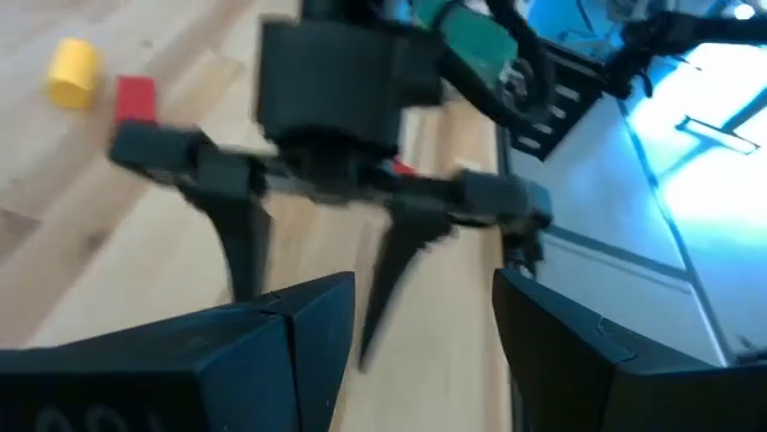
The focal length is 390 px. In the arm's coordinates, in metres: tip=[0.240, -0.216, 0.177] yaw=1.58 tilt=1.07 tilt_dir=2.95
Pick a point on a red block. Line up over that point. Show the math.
Red block: at (137, 96)
Spot straight below the gripper: (303, 426)
Error right in the picture ≈ -0.189 m
Error up in the picture ≈ 0.254 m
Picture right, in the arm's axes = (cos(yaw), sin(yaw)) = (cos(1.58), sin(1.58)) = (-0.009, 1.000)
Picture up, in the arm's axes = (-sin(yaw), cos(yaw)) = (-1.000, -0.009)
Move = error right × picture right + error up × picture up = -0.189 × (-0.009, 1.000) + 0.254 × (-1.000, -0.009) = (-0.252, -0.191) m
New position = tip + move = (0.240, -0.216) + (-0.252, -0.191) = (-0.012, -0.407) m
Distance to move = √((-0.252)² + (-0.191)²) = 0.316 m
Lined up already (within 0.02 m)? 0.316 ≥ 0.02, so no
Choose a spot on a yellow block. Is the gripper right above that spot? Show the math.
Yellow block: at (76, 65)
Spot straight below the gripper: (303, 426)
Error right in the picture ≈ -0.238 m
Error up in the picture ≈ 0.260 m
Picture right, in the arm's axes = (cos(yaw), sin(yaw)) = (cos(1.58), sin(1.58)) = (-0.009, 1.000)
Picture up, in the arm's axes = (-sin(yaw), cos(yaw)) = (-1.000, -0.009)
Move = error right × picture right + error up × picture up = -0.238 × (-0.009, 1.000) + 0.260 × (-1.000, -0.009) = (-0.258, -0.240) m
New position = tip + move = (0.240, -0.216) + (-0.258, -0.240) = (-0.018, -0.456) m
Distance to move = √((-0.258)² + (-0.240)²) = 0.352 m
Lined up (within 0.02 m)? 0.352 ≥ 0.02, so no
